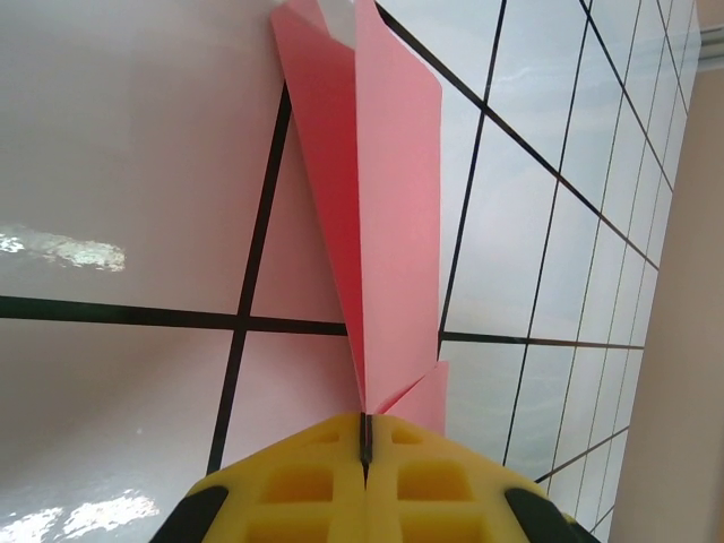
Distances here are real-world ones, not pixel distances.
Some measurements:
distance from point <713, 387> to point <79, 488> - 0.709m.
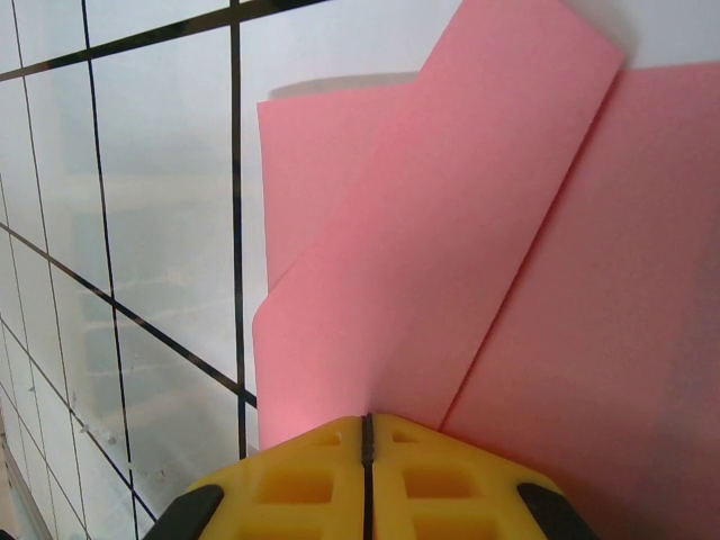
distance from point <99, 145> to point <358, 353> - 0.149m.
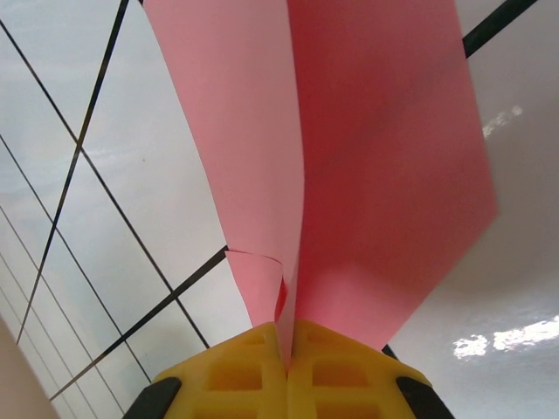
distance from point <470, 305> to point <348, 293> - 0.034m.
